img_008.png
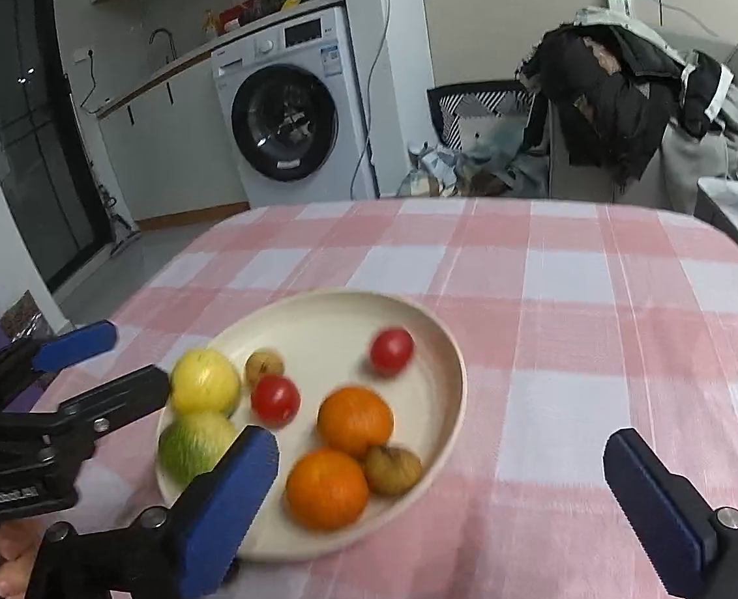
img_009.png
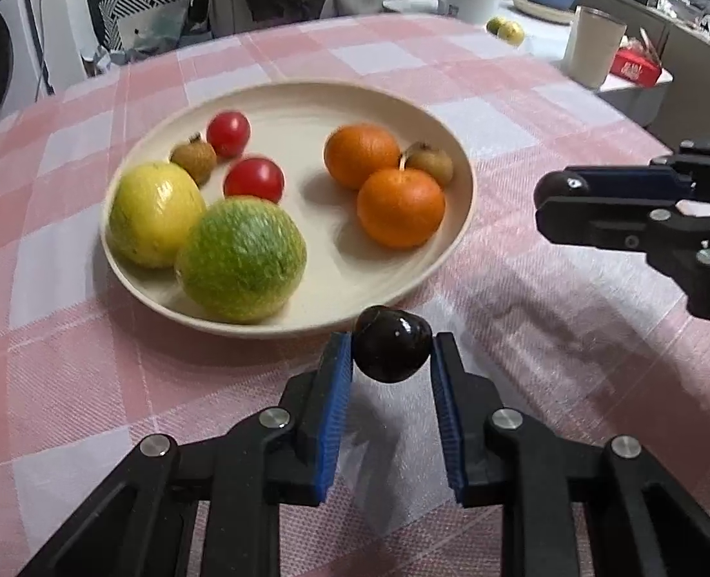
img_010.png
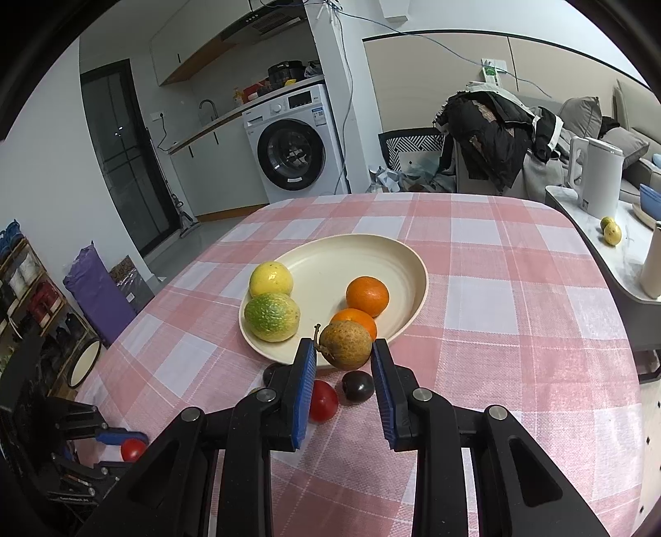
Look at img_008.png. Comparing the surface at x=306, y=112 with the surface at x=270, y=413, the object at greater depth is the surface at x=306, y=112.
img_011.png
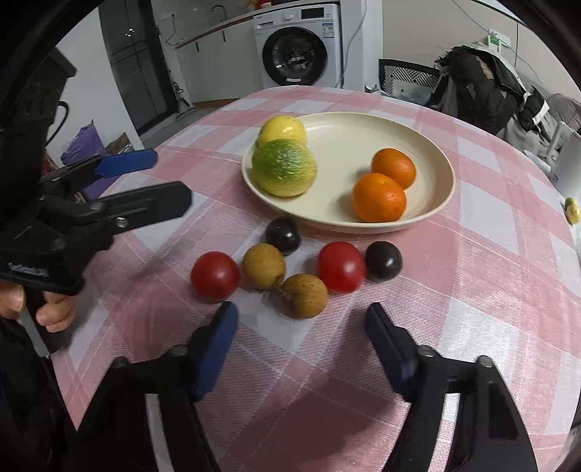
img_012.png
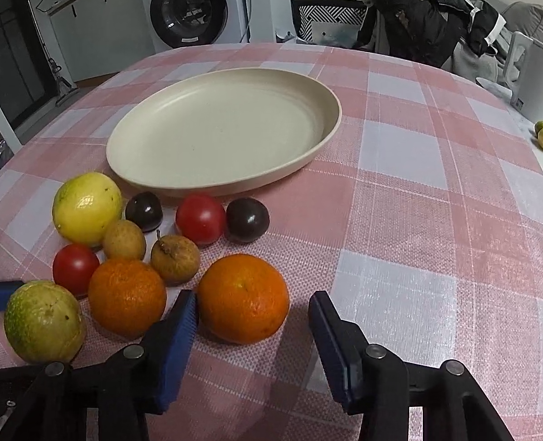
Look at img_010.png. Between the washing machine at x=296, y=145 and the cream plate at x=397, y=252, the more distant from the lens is the washing machine.
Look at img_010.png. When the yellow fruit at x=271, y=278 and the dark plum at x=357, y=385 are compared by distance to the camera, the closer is the dark plum.
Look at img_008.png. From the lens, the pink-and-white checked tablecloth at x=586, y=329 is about 25.1cm away.
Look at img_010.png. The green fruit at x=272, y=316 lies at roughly 22.2cm from the camera.
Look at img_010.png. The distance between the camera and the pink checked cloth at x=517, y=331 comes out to 19.3cm.
